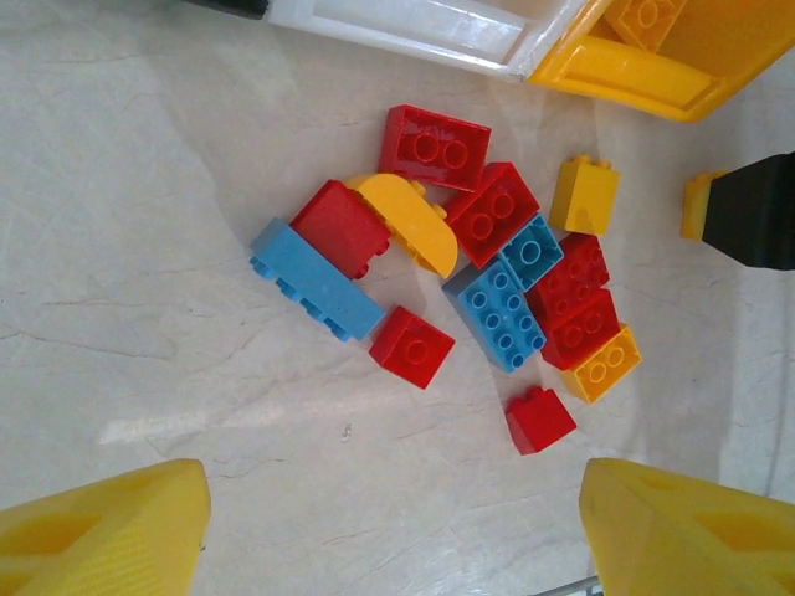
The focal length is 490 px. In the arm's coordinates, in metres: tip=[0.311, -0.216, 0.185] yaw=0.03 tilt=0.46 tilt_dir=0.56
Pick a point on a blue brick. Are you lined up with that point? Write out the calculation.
Blue brick: at (286, 260)
Going straight down, the gripper lands at: (259, 301)
Gap right in the image ≈ 0.008 m
Gap up in the image ≈ 0.025 m
Image right, in the arm's axes = (cos(yaw), sin(yaw)) = (cos(0.03), sin(0.03)) = (1.000, 0.030)
Image up, in the arm's axes = (-sin(yaw), cos(yaw)) = (-0.030, 1.000)
Move = gap right × image right + gap up × image up = 0.008 × (1.000, 0.030) + 0.025 × (-0.030, 1.000) = (0.007, 0.025) m
New position = tip + move = (0.311, -0.216) + (0.007, 0.025) = (0.318, -0.191) m
Distance to move = √(0.007² + 0.025²) = 0.026 m
Lined up (within 0.02 m)? 0.026 ≥ 0.02, so no
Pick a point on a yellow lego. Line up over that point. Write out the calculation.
Yellow lego: at (586, 189)
Going straight down, the gripper lands at: (259, 301)
Gap right in the image ≈ 0.183 m
Gap up in the image ≈ 0.054 m
Image right, in the arm's axes = (cos(yaw), sin(yaw)) = (cos(0.03), sin(0.03)) = (1.000, 0.030)
Image up, in the arm's axes = (-sin(yaw), cos(yaw)) = (-0.030, 1.000)
Move = gap right × image right + gap up × image up = 0.183 × (1.000, 0.030) + 0.054 × (-0.030, 1.000) = (0.181, 0.059) m
New position = tip + move = (0.311, -0.216) + (0.181, 0.059) = (0.492, -0.157) m
Distance to move = √(0.181² + 0.059²) = 0.190 m
Lined up before the move (within 0.02 m)? 0.190 ≥ 0.02, so no
